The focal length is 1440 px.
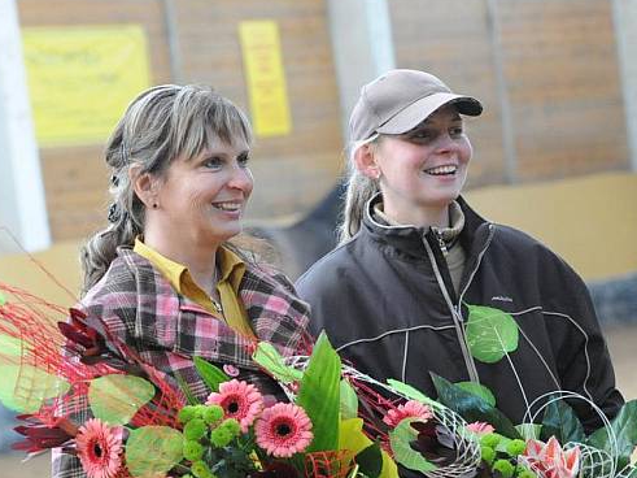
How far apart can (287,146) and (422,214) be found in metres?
10.7

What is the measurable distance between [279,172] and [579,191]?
154 inches

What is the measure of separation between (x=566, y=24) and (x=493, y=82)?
1481mm

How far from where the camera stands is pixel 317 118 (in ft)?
44.8

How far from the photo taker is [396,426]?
2.18 meters

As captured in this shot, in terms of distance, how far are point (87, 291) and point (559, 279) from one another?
2.96ft

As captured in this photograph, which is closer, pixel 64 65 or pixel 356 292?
pixel 356 292

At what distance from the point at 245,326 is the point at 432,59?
12432 millimetres

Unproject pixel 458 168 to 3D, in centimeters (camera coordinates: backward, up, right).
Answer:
(-272, 13, 27)

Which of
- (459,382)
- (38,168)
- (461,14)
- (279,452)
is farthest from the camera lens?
(461,14)

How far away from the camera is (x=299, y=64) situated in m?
13.6

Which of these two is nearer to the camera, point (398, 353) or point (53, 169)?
point (398, 353)

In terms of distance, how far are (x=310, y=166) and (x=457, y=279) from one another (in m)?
10.9

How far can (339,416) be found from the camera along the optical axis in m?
2.06

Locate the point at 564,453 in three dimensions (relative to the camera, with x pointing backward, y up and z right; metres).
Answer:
(-2.27, -0.34, 0.39)

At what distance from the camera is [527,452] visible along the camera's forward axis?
225 cm

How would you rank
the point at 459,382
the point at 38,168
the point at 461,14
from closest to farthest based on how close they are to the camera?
the point at 459,382
the point at 38,168
the point at 461,14

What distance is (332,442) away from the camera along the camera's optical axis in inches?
81.0

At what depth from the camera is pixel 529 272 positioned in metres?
2.69

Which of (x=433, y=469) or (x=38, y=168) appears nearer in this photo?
(x=433, y=469)

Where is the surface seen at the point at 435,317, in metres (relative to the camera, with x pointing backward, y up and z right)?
(-2.59, -0.14, 0.21)

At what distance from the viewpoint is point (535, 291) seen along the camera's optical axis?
105 inches

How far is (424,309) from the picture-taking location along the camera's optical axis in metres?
2.60
